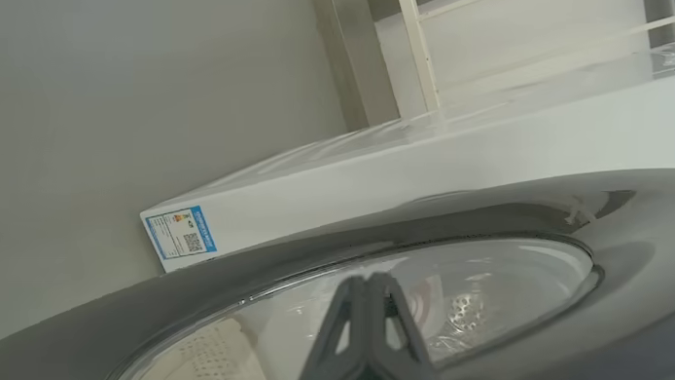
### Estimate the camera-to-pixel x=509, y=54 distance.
117.8 centimeters.

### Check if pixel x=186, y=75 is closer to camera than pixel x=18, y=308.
No

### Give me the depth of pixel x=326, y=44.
About 123.0 centimeters.

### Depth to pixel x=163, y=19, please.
Pixel x=163, y=19 sits about 80.2 centimeters away.

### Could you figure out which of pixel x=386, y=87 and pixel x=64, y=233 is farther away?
pixel x=386, y=87

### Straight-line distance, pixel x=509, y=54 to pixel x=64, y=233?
I'd say 104.0 centimeters.

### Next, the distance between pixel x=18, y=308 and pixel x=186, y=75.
Roughly 43.3 centimeters in a straight line.

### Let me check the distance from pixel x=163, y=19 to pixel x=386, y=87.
Estimated: 66.4 centimeters.

